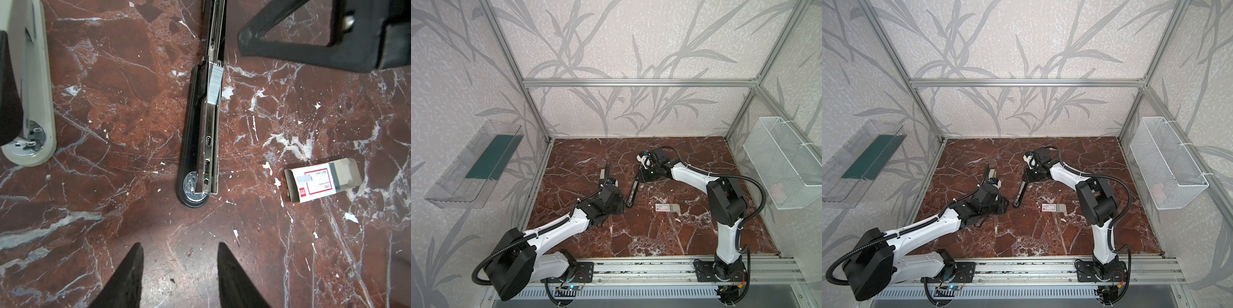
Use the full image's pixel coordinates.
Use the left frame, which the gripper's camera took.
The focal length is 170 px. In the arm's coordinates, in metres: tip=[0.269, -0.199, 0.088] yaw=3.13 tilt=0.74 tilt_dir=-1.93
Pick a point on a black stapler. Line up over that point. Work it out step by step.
Black stapler: at (190, 134)
Where the gripper would land: (153, 228)
Error right in the picture ≈ 0.036 m
Error up in the picture ≈ 0.088 m
Picture right, in the arm's axes = (cos(yaw), sin(yaw)) = (cos(3.13), sin(3.13)) = (-1.000, 0.012)
Picture up, in the arm's axes = (-sin(yaw), cos(yaw)) = (-0.012, -1.000)
Move = error right · picture right + error up · picture up = 0.036 · (-1.000, 0.012) + 0.088 · (-0.012, -1.000) = (-0.037, -0.088) m
Goal = tip + move = (0.269, -0.199) + (-0.037, -0.088) = (0.232, -0.287) m
Length of the move = √((-0.037)² + (-0.088)²) = 0.095 m
Lined up to begin with (within 0.02 m)? 0.095 ≥ 0.02, so no
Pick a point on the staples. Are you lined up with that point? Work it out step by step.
Staples: at (215, 86)
Where the gripper would land: (153, 228)
Error right in the picture ≈ 0.055 m
Error up in the picture ≈ 0.132 m
Picture right, in the arm's axes = (cos(yaw), sin(yaw)) = (cos(3.13), sin(3.13)) = (-1.000, 0.012)
Picture up, in the arm's axes = (-sin(yaw), cos(yaw)) = (-0.012, -1.000)
Move = error right · picture right + error up · picture up = 0.055 · (-1.000, 0.012) + 0.132 · (-0.012, -1.000) = (-0.057, -0.131) m
Goal = tip + move = (0.269, -0.199) + (-0.057, -0.131) = (0.212, -0.330) m
Length of the move = √((-0.057)² + (-0.131)²) = 0.143 m
Lined up (within 0.02 m)? 0.143 ≥ 0.02, so no
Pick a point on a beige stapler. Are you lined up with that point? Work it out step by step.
Beige stapler: at (0, 80)
Where the gripper would land: (153, 228)
Error right in the picture ≈ -0.101 m
Error up in the picture ≈ 0.091 m
Picture right, in the arm's axes = (cos(yaw), sin(yaw)) = (cos(3.13), sin(3.13)) = (-1.000, 0.012)
Picture up, in the arm's axes = (-sin(yaw), cos(yaw)) = (-0.012, -1.000)
Move = error right · picture right + error up · picture up = -0.101 · (-1.000, 0.012) + 0.091 · (-0.012, -1.000) = (0.100, -0.092) m
Goal = tip + move = (0.269, -0.199) + (0.100, -0.092) = (0.369, -0.291) m
Length of the move = √(0.100² + (-0.092)²) = 0.136 m
Lined up (within 0.02 m)? 0.136 ≥ 0.02, so no
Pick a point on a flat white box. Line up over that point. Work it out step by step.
Flat white box: at (321, 182)
Where the gripper would land: (153, 228)
Error right in the picture ≈ 0.218 m
Error up in the picture ≈ 0.044 m
Picture right, in the arm's axes = (cos(yaw), sin(yaw)) = (cos(3.13), sin(3.13)) = (-1.000, 0.012)
Picture up, in the arm's axes = (-sin(yaw), cos(yaw)) = (-0.012, -1.000)
Move = error right · picture right + error up · picture up = 0.218 · (-1.000, 0.012) + 0.044 · (-0.012, -1.000) = (-0.219, -0.041) m
Goal = tip + move = (0.269, -0.199) + (-0.219, -0.041) = (0.050, -0.240) m
Length of the move = √((-0.219)² + (-0.041)²) = 0.223 m
Lined up to begin with (within 0.02 m)? 0.223 ≥ 0.02, so no
